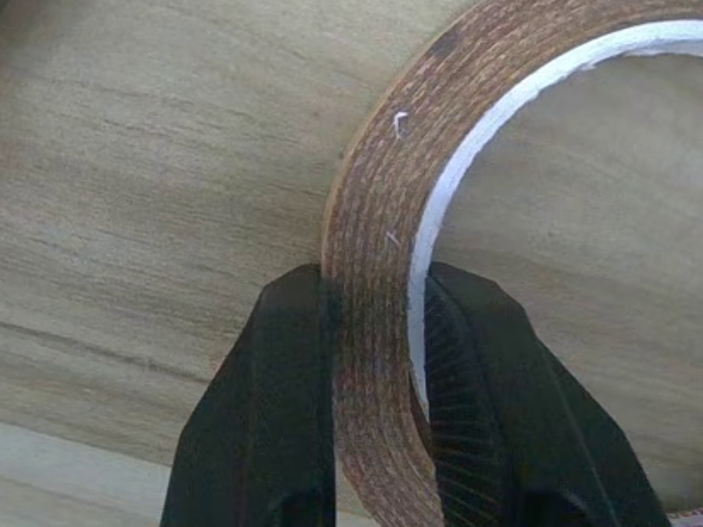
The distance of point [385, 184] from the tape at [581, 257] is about four centimetres.
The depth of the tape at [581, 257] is eleven centimetres.
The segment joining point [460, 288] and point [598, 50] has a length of four centimetres.
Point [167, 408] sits eleven centimetres from the camera.
